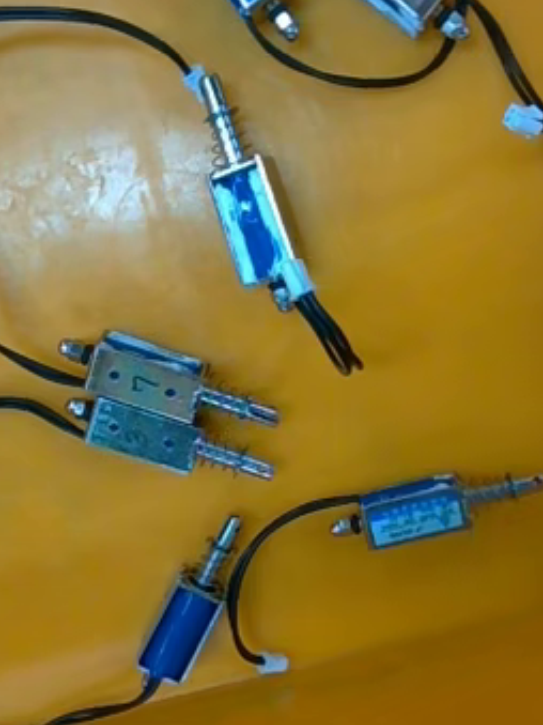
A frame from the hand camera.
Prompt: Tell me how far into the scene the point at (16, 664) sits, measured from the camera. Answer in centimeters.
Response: Maybe 25 cm.

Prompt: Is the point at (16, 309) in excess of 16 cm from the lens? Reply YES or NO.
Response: YES

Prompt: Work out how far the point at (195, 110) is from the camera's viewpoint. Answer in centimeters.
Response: I'd estimate 23 cm.

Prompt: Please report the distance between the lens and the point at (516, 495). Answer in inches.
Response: It's about 9 in away.

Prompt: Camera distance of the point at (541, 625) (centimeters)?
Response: It's 24 cm away.

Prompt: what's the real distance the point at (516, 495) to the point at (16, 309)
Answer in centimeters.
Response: roughly 15 cm

